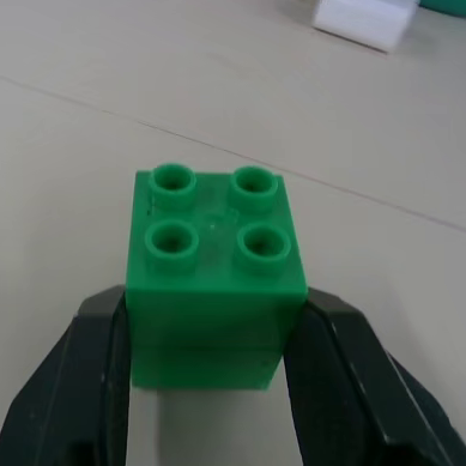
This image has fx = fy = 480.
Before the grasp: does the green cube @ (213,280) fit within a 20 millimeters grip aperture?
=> no
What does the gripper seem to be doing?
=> It seems to be grasping a toy building block to pick it up or put it down.
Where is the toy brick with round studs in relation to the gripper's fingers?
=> Between the two fingers
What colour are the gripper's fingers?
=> Black
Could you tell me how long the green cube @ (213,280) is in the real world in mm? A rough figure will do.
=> 44 millimeters
